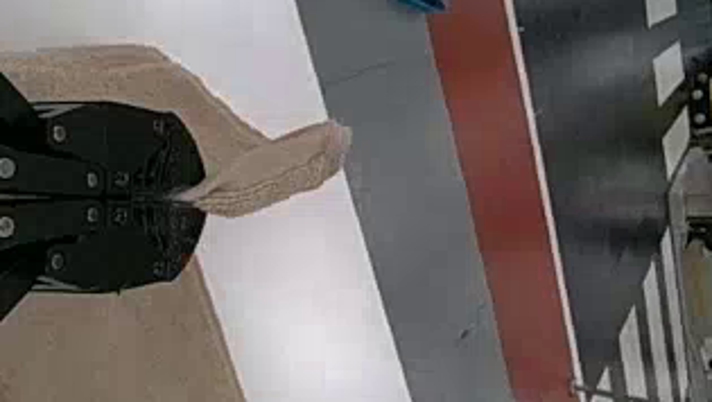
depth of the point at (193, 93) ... 0.39 metres
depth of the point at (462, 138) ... 2.30 metres
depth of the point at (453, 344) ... 2.17 metres
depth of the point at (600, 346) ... 3.58 metres
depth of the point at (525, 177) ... 2.78 metres
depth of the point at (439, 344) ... 2.09 metres
